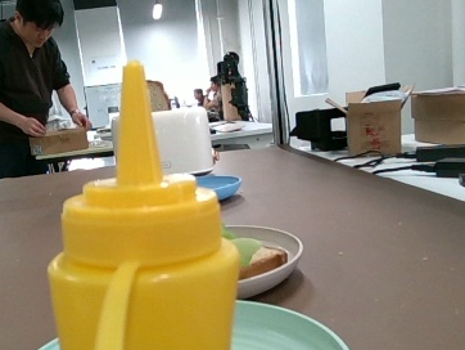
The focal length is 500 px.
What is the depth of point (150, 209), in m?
0.095
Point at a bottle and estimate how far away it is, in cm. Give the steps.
Position in the image: (144, 341)
Edges: (50, 285), (235, 285)
Apparent span = 235 − 50 = 185 px
Physical span ≈ 3.7 cm
Distance = focal length × physical span ÷ apparent span = 500 × 3.7 ÷ 185 = 10.0 cm
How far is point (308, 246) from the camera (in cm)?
56.2
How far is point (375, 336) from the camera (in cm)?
34.4
